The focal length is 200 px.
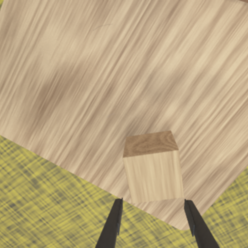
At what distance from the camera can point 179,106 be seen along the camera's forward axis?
0.20 metres

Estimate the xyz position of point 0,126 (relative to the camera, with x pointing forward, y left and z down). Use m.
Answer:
(0.222, 0.130, 0.002)

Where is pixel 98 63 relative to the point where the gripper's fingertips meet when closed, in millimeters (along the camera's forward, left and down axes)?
(37, 47, -120)

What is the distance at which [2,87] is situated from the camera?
0.684 ft

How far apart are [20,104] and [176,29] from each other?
170 millimetres

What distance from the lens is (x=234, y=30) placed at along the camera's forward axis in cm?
17.4

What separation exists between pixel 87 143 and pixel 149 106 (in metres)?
0.08

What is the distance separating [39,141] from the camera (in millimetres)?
225

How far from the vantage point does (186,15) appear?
174 millimetres

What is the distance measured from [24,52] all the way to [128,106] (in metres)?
0.11

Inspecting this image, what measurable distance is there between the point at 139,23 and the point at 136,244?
264 mm

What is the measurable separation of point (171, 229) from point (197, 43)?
223 millimetres

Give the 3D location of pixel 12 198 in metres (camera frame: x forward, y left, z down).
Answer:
(0.254, 0.135, 0.090)

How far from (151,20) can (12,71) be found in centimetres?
14.2

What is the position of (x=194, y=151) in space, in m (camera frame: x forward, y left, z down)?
(0.214, -0.077, 0.030)

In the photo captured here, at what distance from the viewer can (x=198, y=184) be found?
22.7 centimetres

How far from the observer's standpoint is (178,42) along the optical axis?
182 millimetres

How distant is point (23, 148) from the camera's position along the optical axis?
0.23 m

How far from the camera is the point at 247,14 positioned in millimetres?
169

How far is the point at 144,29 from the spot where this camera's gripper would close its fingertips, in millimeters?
150
